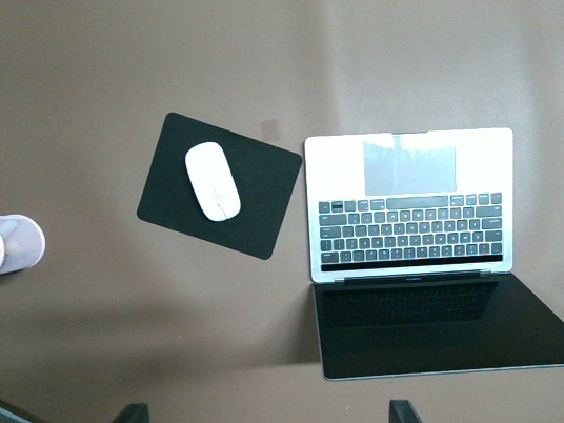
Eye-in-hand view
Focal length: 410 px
Accounting for perspective, the smaller of the silver laptop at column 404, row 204 and the white mouse is the white mouse.
Moving the white mouse over to the silver laptop requires a horizontal shift in the frame to the right.
